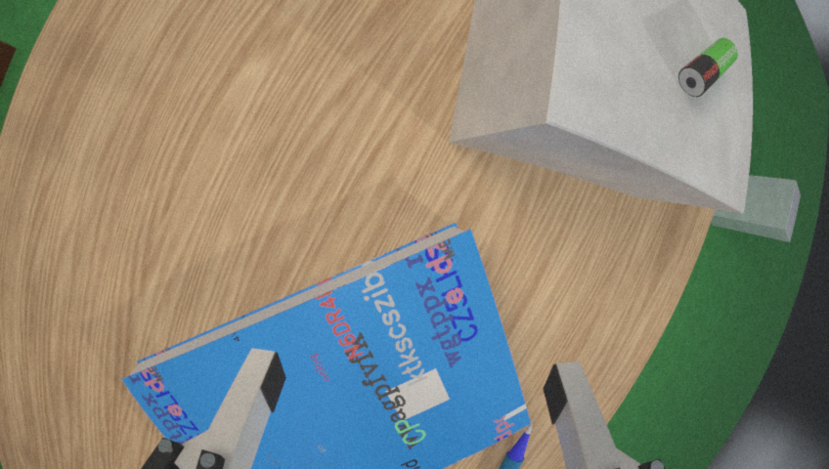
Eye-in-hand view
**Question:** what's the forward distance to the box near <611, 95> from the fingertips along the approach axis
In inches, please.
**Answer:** 1.8 in

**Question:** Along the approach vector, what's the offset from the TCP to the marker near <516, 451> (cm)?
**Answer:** 5.4 cm

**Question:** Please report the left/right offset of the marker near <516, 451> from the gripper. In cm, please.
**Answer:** right: 8.0 cm

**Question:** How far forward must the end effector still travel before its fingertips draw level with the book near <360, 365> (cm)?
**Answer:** 4.9 cm

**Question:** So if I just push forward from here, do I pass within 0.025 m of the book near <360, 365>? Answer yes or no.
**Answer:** no

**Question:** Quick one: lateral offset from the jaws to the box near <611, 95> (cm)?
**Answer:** right: 6.9 cm

